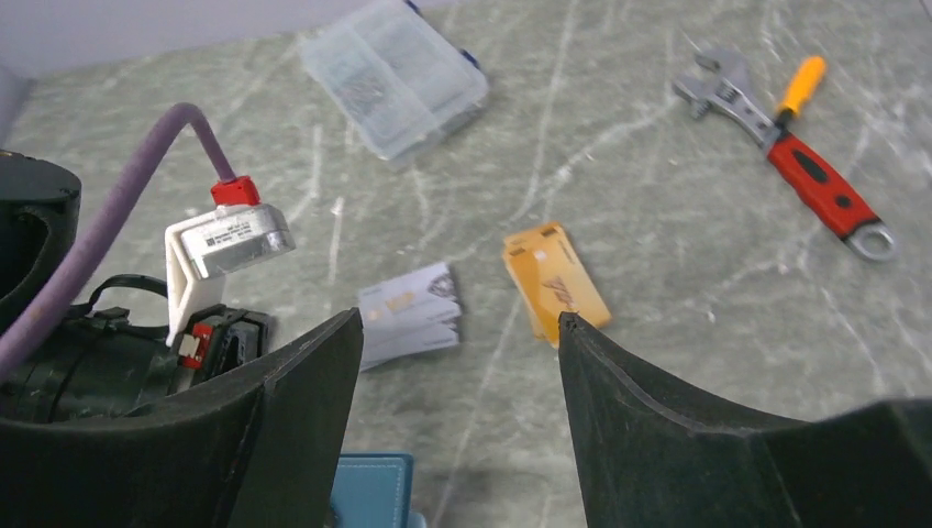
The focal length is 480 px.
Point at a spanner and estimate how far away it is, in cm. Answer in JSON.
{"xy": [723, 94], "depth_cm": 45.8}
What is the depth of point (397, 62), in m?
0.51
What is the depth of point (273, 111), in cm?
57.5
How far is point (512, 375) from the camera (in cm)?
39.7
